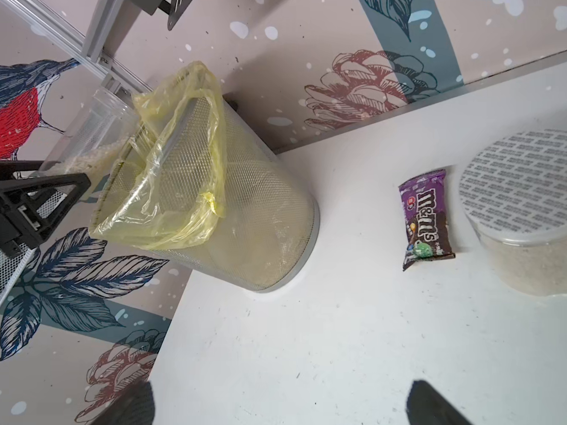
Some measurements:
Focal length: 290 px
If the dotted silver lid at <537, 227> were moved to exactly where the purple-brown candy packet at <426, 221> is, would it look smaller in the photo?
yes

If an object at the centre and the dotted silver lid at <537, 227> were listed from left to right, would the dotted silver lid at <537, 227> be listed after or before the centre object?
after

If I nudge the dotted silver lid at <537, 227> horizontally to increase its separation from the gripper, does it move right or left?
right

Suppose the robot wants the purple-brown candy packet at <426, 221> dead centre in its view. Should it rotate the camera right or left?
right

